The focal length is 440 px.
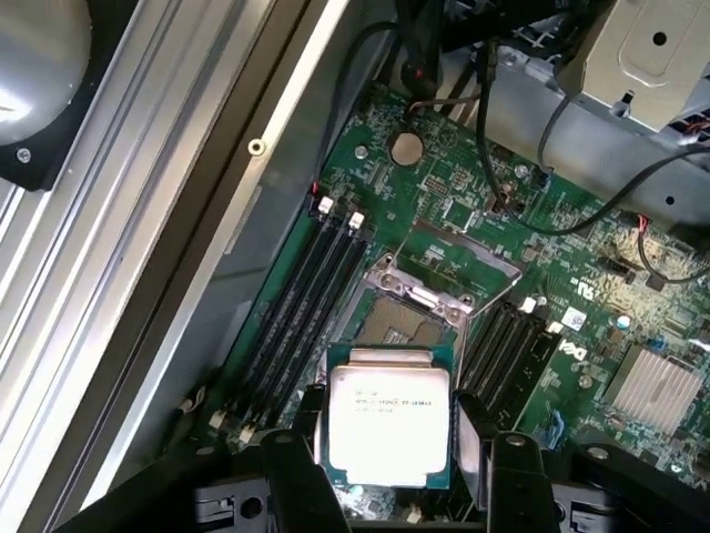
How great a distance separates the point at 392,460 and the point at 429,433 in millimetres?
15

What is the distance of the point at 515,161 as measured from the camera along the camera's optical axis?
0.897 feet

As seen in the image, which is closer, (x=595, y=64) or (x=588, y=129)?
(x=595, y=64)

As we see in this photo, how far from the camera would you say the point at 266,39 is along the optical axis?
12.2 cm

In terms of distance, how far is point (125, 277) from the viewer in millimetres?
306

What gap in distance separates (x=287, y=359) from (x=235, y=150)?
0.582 ft

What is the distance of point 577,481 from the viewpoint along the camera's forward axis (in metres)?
0.096

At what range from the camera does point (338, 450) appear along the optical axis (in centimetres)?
14.0

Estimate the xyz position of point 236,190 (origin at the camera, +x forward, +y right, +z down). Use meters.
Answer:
(0.126, -0.034, -0.023)

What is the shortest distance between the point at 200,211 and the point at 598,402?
10.83 inches

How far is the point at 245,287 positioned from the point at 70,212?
0.161 metres

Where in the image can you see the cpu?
(388,416)

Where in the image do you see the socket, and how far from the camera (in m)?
[409, 317], 0.275 m

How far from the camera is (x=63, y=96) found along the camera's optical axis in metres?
0.285

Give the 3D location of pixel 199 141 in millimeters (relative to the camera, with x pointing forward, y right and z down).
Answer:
(302, -108, -90)

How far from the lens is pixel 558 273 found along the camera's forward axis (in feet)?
0.908

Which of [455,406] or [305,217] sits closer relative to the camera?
[455,406]

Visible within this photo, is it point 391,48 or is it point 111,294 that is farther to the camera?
point 111,294

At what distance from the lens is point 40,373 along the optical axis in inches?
12.06
